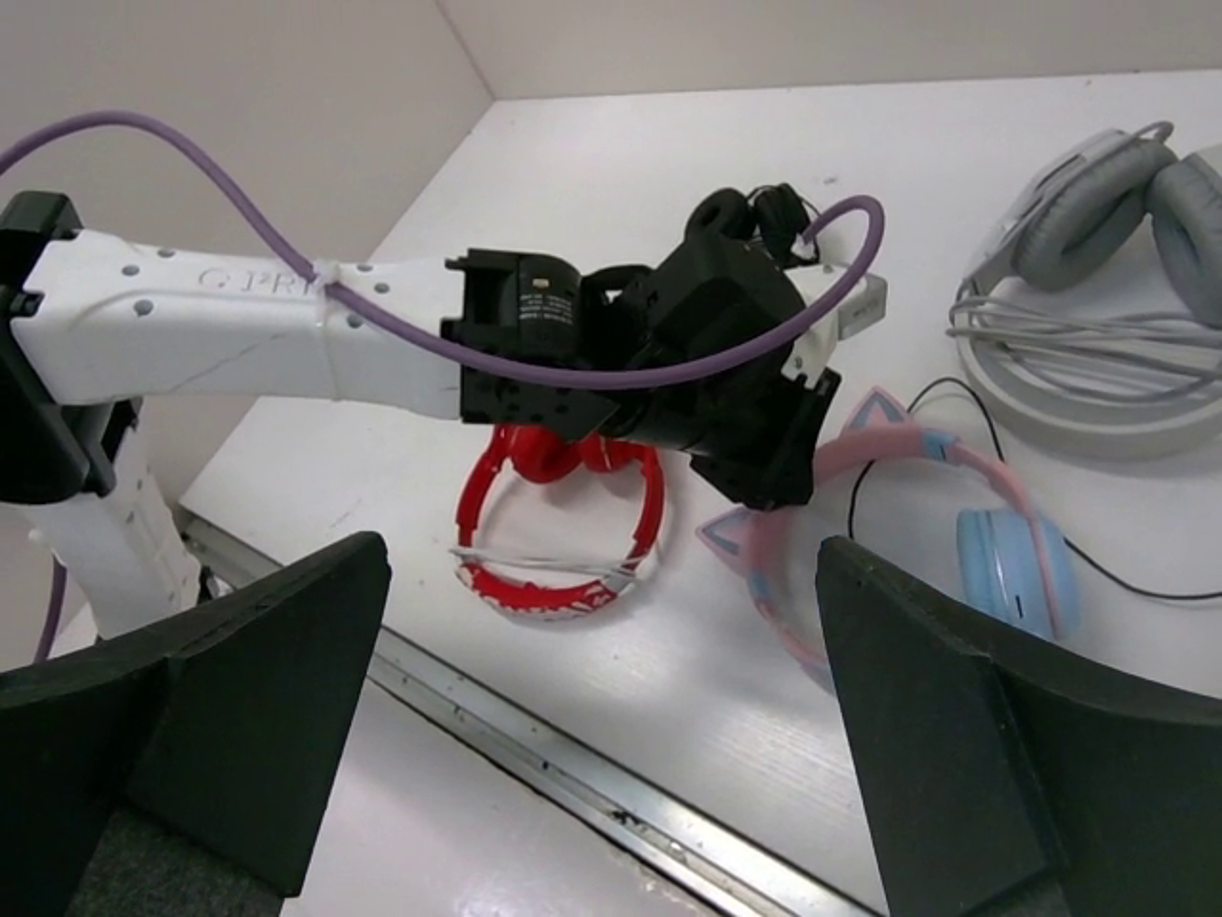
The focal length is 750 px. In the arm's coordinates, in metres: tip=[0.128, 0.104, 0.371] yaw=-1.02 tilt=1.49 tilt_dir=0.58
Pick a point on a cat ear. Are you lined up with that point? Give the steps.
Cat ear: at (722, 533)
Spot straight below the gripper: (876, 828)
Offset right in the image ~ -0.066 m
Offset up in the image ~ 0.185 m
Image right, in the arm's axes = (cos(yaw), sin(yaw)) = (cos(-1.02), sin(-1.02)) = (0.523, -0.852)
Image up, in the arm's axes = (-sin(yaw), cos(yaw)) = (0.852, 0.523)
Move = offset right * image right + offset up * image up = -0.066 * (0.523, -0.852) + 0.185 * (0.852, 0.523) = (0.123, 0.153) m
Goal = tip + move = (0.128, 0.104) + (0.123, 0.153) = (0.251, 0.257) m
Distance to move = sqrt(0.123**2 + 0.153**2) = 0.196 m
Lined up (within 0.02 m)? 0.196 >= 0.02, so no
